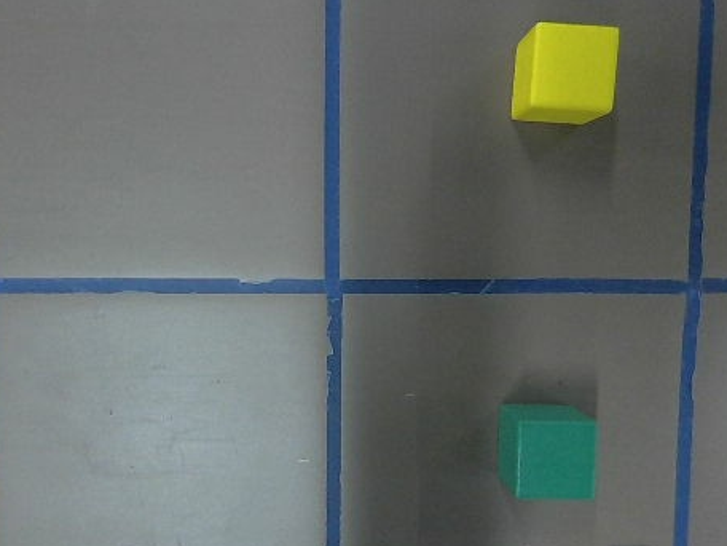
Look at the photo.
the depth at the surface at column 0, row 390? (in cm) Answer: The estimated depth of the surface at column 0, row 390 from the camera is 48.2 centimetres.
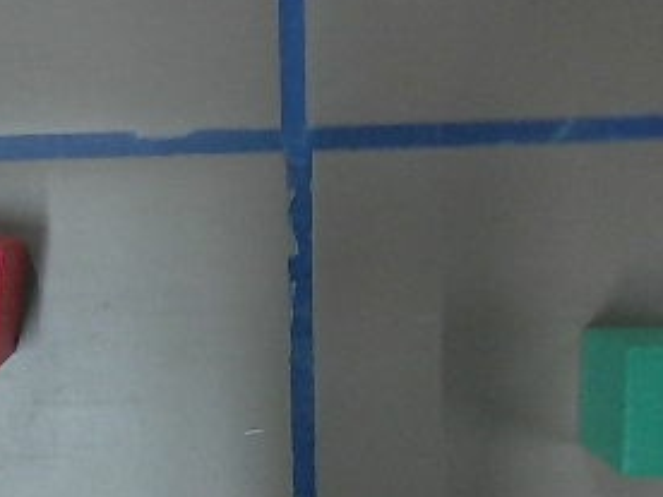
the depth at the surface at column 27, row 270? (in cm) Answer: The estimated depth of the surface at column 27, row 270 from the camera is 43.7 centimetres.
